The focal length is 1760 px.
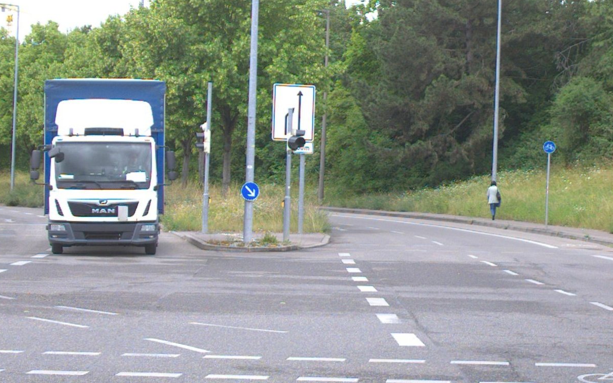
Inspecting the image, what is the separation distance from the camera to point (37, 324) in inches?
739

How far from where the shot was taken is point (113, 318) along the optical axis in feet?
64.4

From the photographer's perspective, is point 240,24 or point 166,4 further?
point 166,4

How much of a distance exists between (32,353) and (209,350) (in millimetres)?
1582

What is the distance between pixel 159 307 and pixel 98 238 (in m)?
15.3

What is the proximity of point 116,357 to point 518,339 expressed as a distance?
4.53 meters

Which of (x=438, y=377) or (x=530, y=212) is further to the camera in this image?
(x=530, y=212)

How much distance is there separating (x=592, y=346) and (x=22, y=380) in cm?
617

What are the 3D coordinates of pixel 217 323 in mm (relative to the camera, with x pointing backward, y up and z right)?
(-19171, -1430, -966)

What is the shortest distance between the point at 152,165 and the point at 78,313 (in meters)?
17.2

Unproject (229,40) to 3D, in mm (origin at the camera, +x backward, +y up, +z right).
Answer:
(-59383, 5064, -2606)

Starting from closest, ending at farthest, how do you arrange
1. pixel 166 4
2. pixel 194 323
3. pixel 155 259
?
1. pixel 194 323
2. pixel 155 259
3. pixel 166 4

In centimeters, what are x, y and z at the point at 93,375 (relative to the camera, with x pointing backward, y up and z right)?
(-1357, -141, -164)

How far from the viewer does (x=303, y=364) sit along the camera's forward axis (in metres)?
14.8

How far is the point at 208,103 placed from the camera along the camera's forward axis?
191 feet

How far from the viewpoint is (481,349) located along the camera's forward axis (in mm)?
16372

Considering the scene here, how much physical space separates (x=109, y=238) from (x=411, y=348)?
21.0m

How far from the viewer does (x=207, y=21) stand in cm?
6038

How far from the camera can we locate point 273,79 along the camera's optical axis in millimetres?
59373

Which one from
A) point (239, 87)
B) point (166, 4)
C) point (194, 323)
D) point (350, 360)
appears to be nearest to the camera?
point (350, 360)

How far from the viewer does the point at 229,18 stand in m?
59.9

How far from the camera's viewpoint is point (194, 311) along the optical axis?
68.2ft

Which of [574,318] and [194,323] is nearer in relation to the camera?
[194,323]
